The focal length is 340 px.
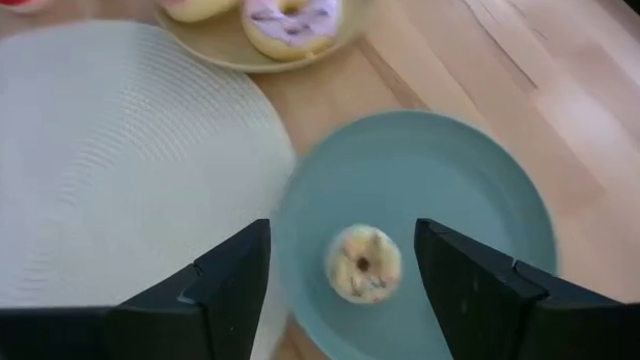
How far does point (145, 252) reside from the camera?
0.768 feet

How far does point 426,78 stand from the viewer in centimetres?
27.9

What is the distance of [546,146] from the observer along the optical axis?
259mm

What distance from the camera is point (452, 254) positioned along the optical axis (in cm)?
8.2

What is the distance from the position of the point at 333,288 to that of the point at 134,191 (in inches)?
6.45

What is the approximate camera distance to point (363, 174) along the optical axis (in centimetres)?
24.7

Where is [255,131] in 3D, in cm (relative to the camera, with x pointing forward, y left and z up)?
(26.3, 5.0, 3.8)

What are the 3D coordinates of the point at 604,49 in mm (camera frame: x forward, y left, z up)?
(287, -244, 112)

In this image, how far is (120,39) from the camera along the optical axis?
292 millimetres

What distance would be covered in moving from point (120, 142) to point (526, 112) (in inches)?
12.72

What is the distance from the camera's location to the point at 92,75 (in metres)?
0.281

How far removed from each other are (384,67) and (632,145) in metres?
0.201

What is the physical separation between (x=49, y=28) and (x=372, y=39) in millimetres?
290

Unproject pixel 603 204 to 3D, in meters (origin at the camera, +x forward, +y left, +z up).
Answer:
(0.244, -0.207, -0.018)

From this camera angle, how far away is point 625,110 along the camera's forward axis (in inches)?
10.58

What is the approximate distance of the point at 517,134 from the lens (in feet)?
0.862

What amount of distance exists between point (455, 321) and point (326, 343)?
143 millimetres

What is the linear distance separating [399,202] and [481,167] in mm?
67
